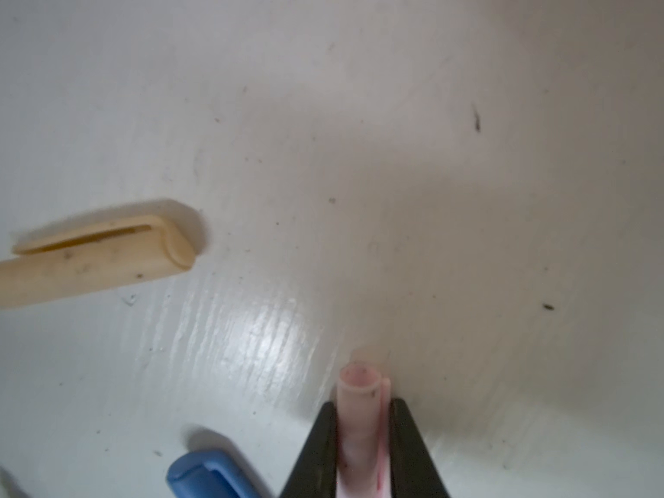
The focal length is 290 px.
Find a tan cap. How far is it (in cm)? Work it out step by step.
Location: (86, 261)
Edges: (76, 227), (90, 292)
Size in pixels = sqrt((90 - 76)^2 + (292 - 227)^2) = 66 px
Real size: about 1.7 cm
Distance from the camera = focal length * real size / size in pixels = 290 * 1.7 / 66 = 7.5 cm
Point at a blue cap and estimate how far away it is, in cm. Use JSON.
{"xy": [211, 489], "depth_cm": 9.4}
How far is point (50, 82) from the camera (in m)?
0.077
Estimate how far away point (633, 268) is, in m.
0.085
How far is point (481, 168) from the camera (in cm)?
8.0
